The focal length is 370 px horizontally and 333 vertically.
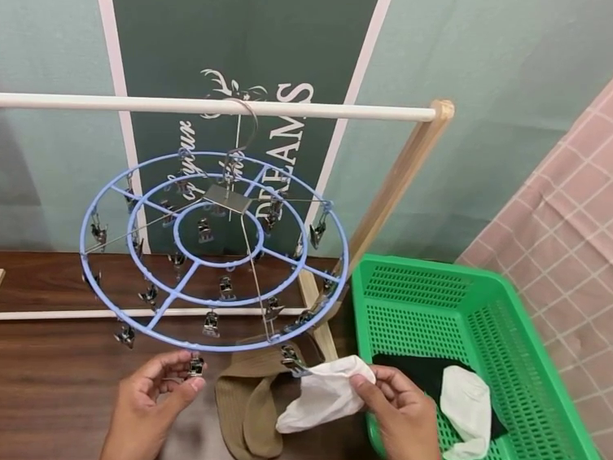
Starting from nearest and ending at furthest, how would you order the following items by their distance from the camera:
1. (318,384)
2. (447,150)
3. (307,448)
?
(318,384), (307,448), (447,150)

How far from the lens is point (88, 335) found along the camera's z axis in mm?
570

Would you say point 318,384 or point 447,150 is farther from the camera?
point 447,150

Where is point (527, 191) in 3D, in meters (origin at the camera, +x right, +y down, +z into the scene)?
(0.360, -0.074, 0.727)

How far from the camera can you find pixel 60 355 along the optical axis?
1.753ft

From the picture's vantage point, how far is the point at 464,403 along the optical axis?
623mm

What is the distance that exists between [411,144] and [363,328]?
0.322 metres

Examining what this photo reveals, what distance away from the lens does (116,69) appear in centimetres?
42.4

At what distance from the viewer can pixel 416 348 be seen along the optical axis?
69.4 centimetres

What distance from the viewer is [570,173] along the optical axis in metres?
0.660

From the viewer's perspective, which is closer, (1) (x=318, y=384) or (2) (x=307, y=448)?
(1) (x=318, y=384)

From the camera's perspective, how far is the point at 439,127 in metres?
0.373

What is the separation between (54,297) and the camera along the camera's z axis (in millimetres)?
588

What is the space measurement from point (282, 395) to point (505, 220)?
522 millimetres

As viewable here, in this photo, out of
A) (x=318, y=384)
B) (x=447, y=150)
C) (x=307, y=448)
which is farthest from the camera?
(x=447, y=150)

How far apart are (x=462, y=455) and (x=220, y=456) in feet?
1.019

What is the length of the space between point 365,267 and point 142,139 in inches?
26.53

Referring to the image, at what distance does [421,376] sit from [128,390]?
453mm

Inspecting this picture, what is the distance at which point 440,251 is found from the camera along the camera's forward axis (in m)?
0.858

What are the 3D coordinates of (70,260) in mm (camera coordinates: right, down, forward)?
(-456, 68, 656)

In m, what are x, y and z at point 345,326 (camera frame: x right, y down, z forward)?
(0.064, 0.190, 0.702)

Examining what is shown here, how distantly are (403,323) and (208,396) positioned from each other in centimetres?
36.3
